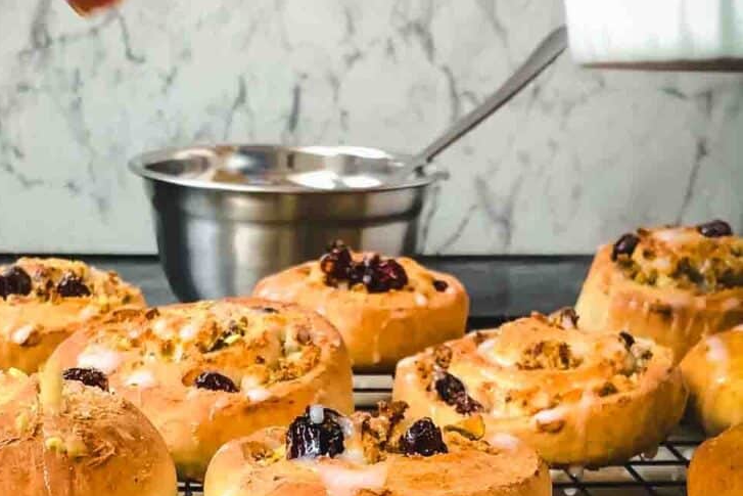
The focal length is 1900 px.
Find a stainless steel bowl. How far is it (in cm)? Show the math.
Position in the image: (271, 210)
Edge pixels: (155, 220), (425, 195)
Size in pixels = sqrt((425 - 155)^2 + (220 - 195)^2) = 271 px
Actual size: about 11.2 cm
Depth = focal length * actual size / size in pixels = 1900 * 11.2 / 271 = 78.5 cm
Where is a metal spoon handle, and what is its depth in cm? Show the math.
Position in the image: (497, 98)
Edge pixels: (402, 172), (566, 36)
Size in pixels = sqrt((566 - 402)^2 + (172 - 36)^2) = 213 px
Actual size: about 8.2 cm
Depth = focal length * actual size / size in pixels = 1900 * 8.2 / 213 = 73.1 cm
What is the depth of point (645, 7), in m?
0.41
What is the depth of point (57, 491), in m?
0.54
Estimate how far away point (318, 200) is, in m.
0.77
